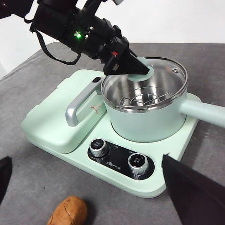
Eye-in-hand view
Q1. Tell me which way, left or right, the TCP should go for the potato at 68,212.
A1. Left

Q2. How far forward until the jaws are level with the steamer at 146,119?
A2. 23.0 cm

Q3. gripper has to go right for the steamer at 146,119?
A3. Yep

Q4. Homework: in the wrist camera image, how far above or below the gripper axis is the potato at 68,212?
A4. Down by 21.4 cm

